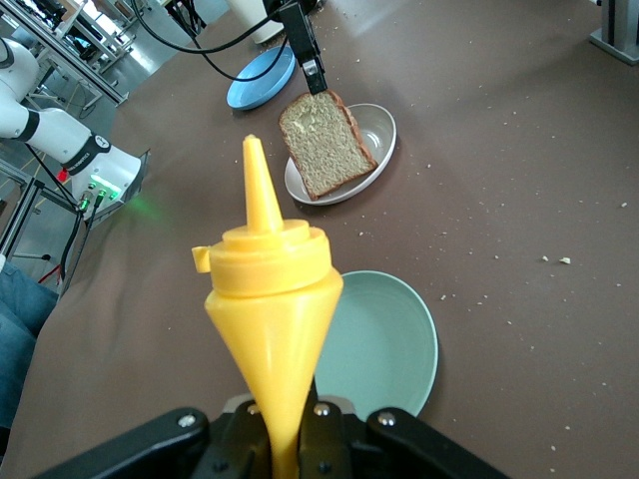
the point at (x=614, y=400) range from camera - 30.3 centimetres.
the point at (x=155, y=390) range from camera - 58.9 centimetres.
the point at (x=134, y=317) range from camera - 71.7 centimetres.
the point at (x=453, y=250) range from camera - 44.3 centimetres.
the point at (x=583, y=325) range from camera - 33.9 centimetres.
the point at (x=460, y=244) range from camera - 44.2 centimetres.
